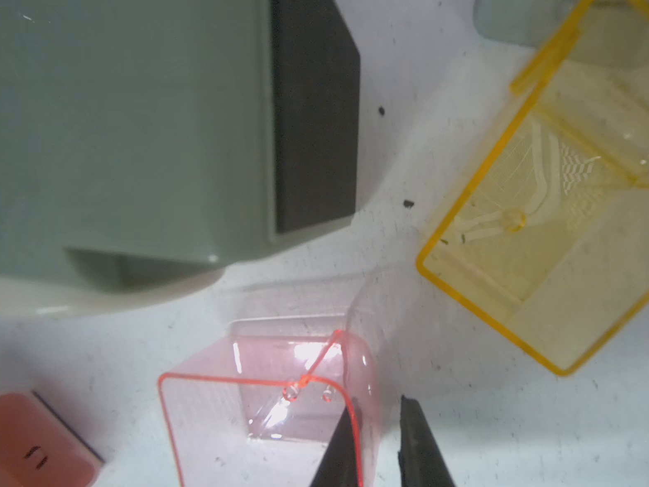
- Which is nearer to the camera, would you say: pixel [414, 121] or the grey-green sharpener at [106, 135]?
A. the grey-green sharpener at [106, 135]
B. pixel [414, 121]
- A. the grey-green sharpener at [106, 135]
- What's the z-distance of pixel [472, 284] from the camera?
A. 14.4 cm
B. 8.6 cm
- B. 8.6 cm
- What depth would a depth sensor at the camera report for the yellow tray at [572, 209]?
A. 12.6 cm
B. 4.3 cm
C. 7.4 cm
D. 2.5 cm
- C. 7.4 cm
